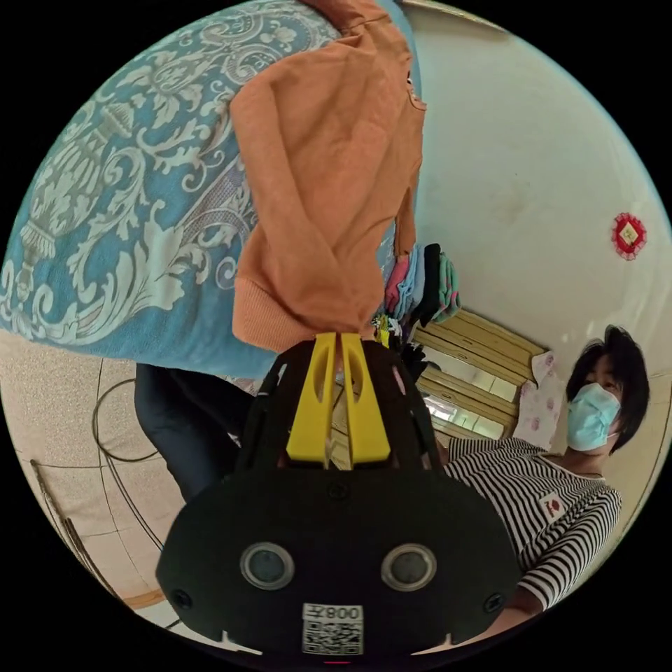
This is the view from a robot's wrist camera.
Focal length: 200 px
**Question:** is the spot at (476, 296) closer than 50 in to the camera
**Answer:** No.

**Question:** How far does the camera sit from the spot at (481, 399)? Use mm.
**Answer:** About 1957 mm from the camera.

